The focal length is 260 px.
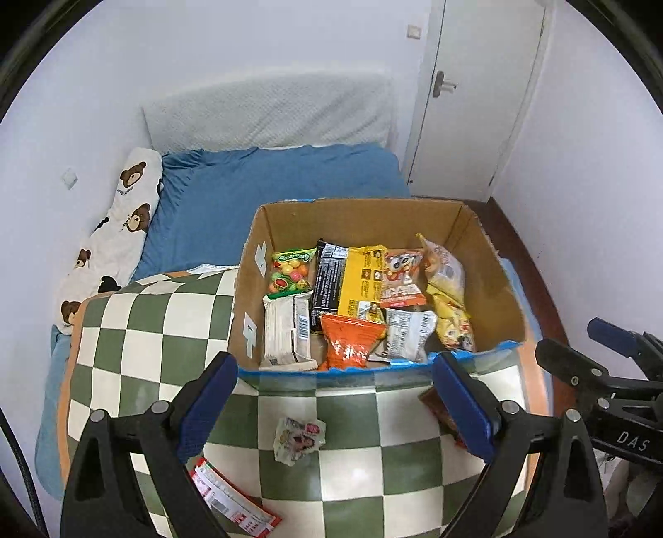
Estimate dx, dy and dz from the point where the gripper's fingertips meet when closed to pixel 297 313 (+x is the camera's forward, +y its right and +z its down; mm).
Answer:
(197, -47, 7)

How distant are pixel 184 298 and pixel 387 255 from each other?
33.0cm

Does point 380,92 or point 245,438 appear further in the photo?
point 380,92

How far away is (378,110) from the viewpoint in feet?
3.959

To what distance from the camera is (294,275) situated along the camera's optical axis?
1.216 feet

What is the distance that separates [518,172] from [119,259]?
248.8cm

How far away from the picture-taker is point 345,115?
1.224 m

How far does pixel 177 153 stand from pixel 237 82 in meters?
0.564

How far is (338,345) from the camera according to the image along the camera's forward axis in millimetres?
294

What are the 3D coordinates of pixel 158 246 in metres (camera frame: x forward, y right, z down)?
(0.871, -0.730, -0.141)

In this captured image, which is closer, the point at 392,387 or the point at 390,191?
the point at 392,387

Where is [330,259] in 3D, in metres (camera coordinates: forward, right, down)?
(0.381, -0.006, -0.031)

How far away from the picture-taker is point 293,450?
25.0cm

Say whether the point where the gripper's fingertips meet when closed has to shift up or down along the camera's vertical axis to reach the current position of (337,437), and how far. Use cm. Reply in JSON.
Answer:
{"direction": "down", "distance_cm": 15.9}

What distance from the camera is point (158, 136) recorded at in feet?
3.650

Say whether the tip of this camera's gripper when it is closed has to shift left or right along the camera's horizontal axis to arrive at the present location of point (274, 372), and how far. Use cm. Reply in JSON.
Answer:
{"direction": "left", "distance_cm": 5.6}

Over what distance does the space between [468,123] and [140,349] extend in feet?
6.422

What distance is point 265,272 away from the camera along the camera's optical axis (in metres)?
0.382

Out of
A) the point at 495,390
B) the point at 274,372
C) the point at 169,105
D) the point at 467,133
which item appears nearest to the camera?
the point at 274,372

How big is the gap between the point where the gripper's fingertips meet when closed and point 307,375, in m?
0.102

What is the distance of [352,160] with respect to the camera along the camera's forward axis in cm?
121.8

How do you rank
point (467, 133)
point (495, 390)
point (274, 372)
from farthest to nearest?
point (467, 133) > point (495, 390) > point (274, 372)

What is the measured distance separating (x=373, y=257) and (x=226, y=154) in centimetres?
128.5

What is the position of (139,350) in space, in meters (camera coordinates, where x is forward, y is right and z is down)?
(0.289, -0.291, 0.104)

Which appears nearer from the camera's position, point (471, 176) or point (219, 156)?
point (219, 156)

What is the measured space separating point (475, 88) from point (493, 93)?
0.487 feet

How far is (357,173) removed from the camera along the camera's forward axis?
1.154m
